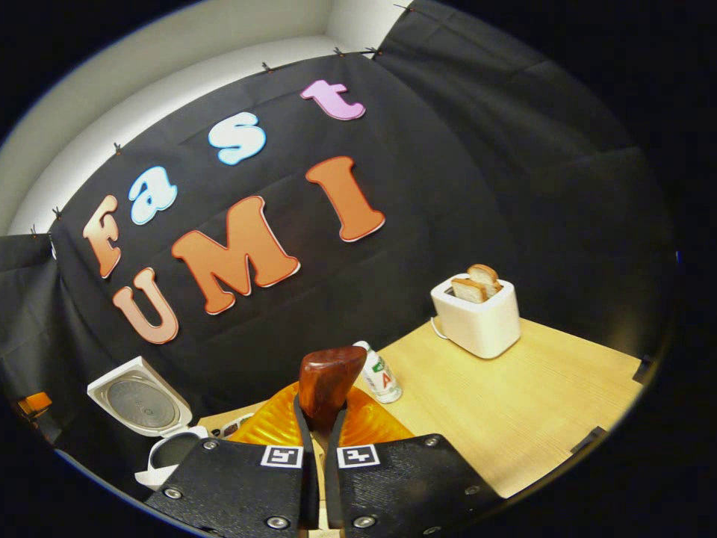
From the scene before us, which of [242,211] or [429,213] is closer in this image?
[242,211]

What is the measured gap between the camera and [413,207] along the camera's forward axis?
0.762 m

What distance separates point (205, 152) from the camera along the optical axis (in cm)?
61.5

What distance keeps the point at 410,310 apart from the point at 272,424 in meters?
0.764

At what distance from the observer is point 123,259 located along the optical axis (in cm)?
57.2

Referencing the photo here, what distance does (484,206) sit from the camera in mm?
815

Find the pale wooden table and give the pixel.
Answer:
(532, 403)

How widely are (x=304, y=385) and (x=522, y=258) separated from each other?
1005 mm

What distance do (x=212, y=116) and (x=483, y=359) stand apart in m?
1.206

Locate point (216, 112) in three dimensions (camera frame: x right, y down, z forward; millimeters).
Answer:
(-500, -694, 599)

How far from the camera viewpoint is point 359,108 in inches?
27.60

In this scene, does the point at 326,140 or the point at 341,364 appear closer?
the point at 341,364

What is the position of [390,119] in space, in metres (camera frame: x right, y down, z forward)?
(0.150, -0.627, 0.723)

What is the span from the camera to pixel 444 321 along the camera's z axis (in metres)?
0.574

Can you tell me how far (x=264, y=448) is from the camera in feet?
0.188

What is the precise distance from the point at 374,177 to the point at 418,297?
1.563 ft

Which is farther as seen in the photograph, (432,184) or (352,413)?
(432,184)

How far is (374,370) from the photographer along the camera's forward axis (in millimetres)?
435
